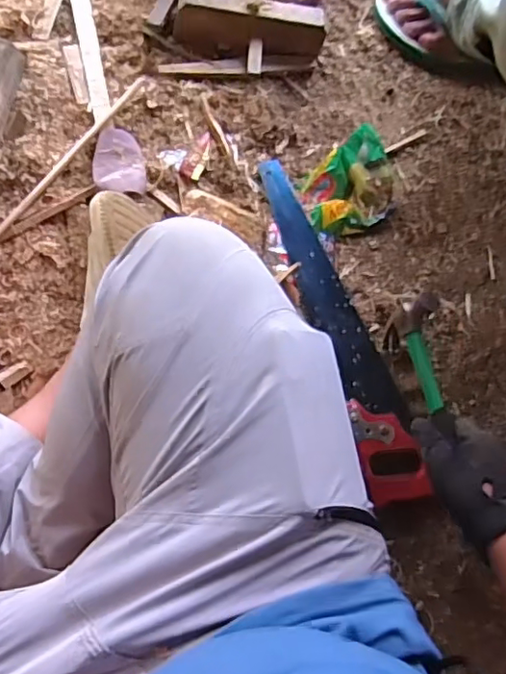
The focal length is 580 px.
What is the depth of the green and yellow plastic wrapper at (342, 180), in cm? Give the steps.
Opposite edges: (311, 222), (387, 154)
True span: about 13.4 cm
Apparent span = sqrt((387 - 311)^2 + (222 - 154)^2) = 102 px
Depth = focal length * true span / apparent span = 580 * 13.4 / 102 = 76.2 cm
